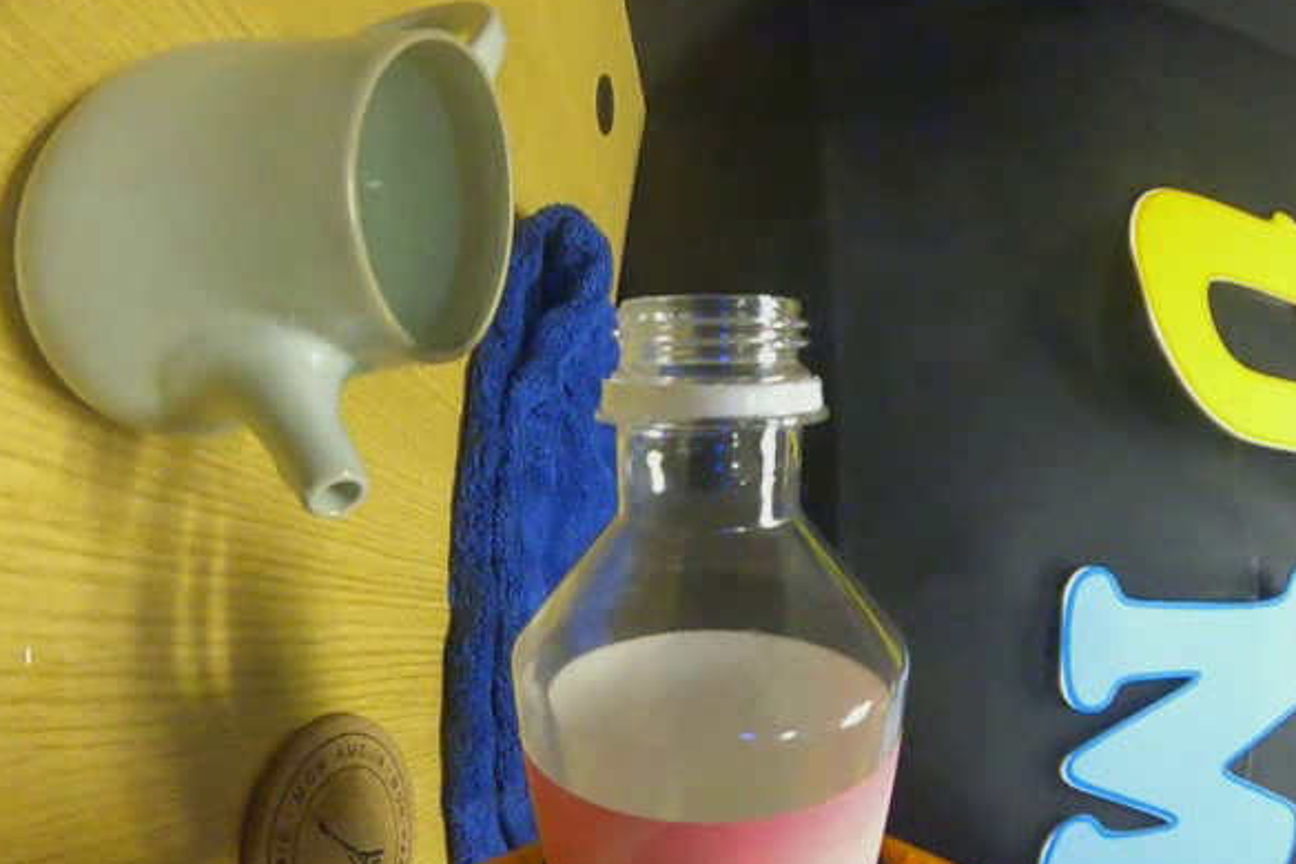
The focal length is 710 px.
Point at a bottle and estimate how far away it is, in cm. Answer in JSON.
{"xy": [707, 650], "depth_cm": 8.6}
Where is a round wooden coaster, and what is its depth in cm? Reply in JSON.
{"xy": [333, 811], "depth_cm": 17.1}
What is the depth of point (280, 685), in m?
0.168
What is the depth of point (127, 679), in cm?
11.0
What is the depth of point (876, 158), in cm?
56.3
